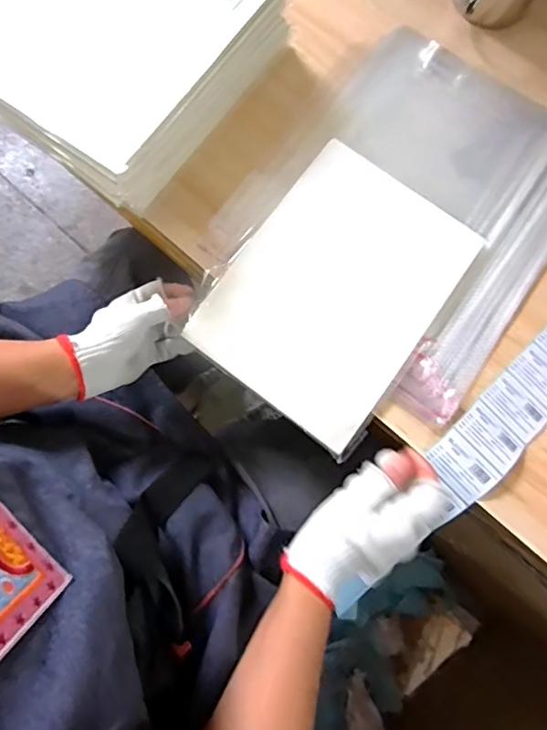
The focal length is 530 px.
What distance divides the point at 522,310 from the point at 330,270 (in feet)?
0.643

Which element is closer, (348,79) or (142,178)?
(142,178)

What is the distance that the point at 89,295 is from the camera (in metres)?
0.566

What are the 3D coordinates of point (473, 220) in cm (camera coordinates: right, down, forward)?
(20.7, -15.2, 55.4)

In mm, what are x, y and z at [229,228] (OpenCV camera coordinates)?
(-45, -139, 522)

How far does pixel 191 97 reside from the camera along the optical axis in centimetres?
45.0

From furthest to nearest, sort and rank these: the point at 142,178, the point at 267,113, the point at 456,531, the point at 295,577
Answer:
the point at 456,531, the point at 267,113, the point at 142,178, the point at 295,577

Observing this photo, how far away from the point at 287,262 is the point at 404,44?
302mm

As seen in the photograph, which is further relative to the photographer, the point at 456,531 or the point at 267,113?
the point at 456,531

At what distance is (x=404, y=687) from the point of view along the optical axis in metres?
1.162

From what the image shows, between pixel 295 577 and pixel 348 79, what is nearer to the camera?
pixel 295 577

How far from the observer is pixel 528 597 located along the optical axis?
0.893 metres

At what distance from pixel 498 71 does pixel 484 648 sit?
1030 millimetres

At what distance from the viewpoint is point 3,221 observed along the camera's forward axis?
1353 mm

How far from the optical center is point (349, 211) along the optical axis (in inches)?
20.58

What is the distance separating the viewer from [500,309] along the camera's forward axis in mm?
537

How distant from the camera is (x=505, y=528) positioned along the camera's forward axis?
516 millimetres

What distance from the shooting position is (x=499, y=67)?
598 millimetres

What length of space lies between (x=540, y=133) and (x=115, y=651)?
62.6cm

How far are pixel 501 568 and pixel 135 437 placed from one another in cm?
72.7

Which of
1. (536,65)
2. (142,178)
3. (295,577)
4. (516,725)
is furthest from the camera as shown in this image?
(516,725)

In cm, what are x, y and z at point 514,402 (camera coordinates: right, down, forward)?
(22.7, 3.3, 52.1)

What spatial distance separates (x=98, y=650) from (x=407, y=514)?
252 millimetres
